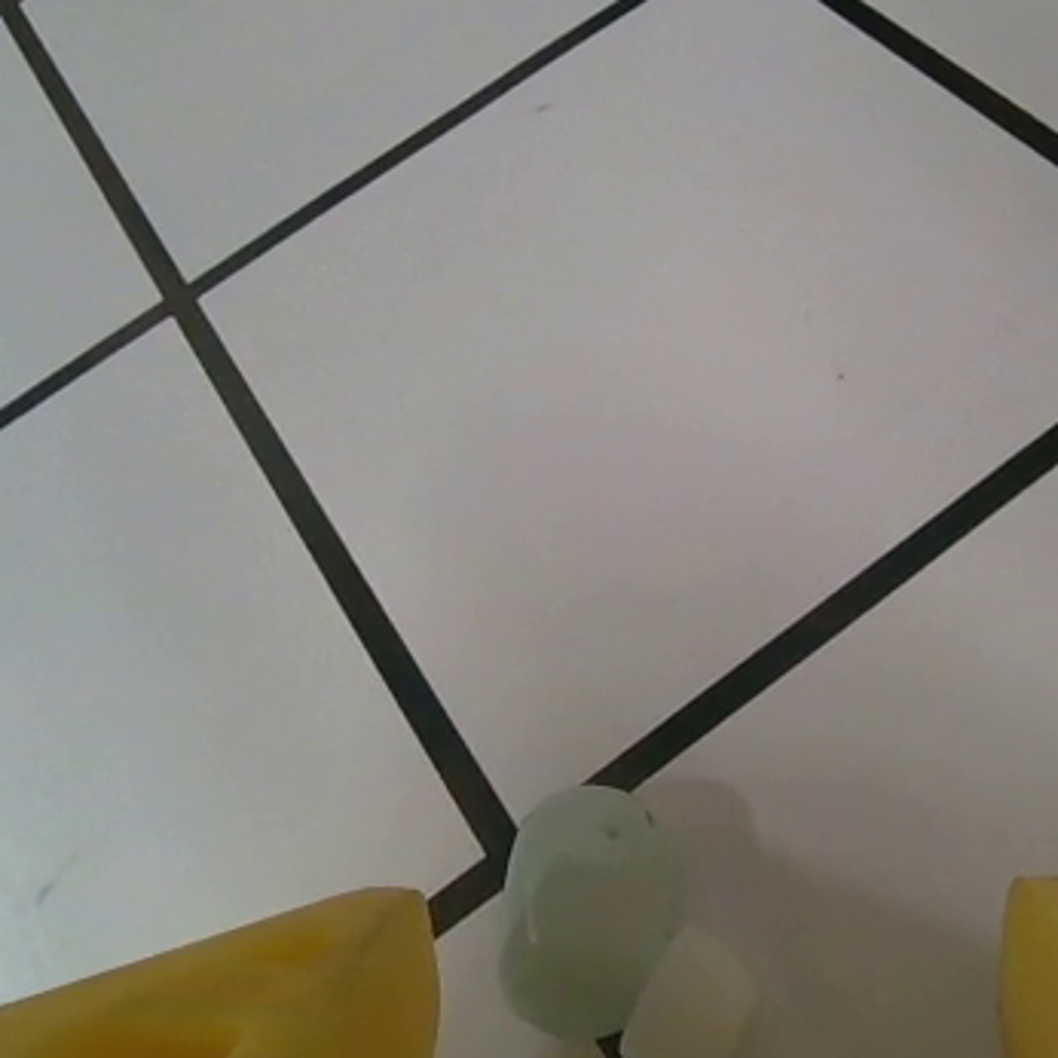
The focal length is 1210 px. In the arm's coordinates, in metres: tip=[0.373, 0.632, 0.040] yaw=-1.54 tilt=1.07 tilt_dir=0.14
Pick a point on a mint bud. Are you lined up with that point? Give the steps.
Mint bud: pixel (591, 906)
Going straight down, the gripper lands at: (759, 996)
Gap right in the picture ≈ -0.015 m
Gap up in the picture ≈ 0.007 m
Picture right, in the arm's axes = (cos(yaw), sin(yaw)) = (cos(-1.54), sin(-1.54)) = (0.031, -1.000)
Picture up, in the arm's axes = (-sin(yaw), cos(yaw)) = (1.000, 0.031)
Move = gap right × picture right + gap up × picture up = -0.015 × (0.031, -1.000) + 0.007 × (1.000, 0.031) = (0.007, 0.015) m
Target = tip + move = (0.373, 0.632) + (0.007, 0.015) = (0.380, 0.647) m
Length of the move = √(0.007² + 0.015²) = 0.017 m
Lined up (within 0.02 m)? 0.017 < 0.02, so yes
